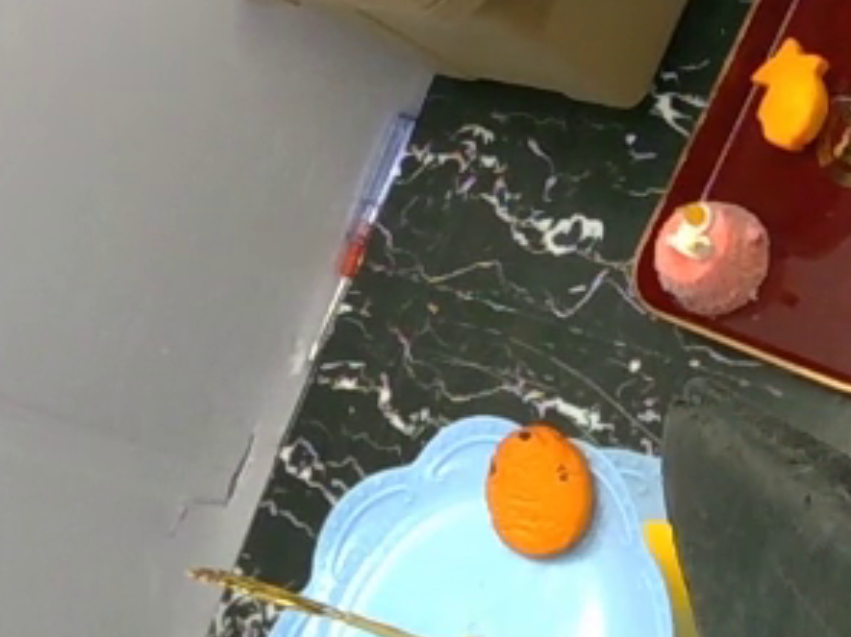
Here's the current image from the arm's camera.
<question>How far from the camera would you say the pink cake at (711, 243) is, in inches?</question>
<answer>23.2</answer>
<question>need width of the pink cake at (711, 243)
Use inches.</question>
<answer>2.1</answer>
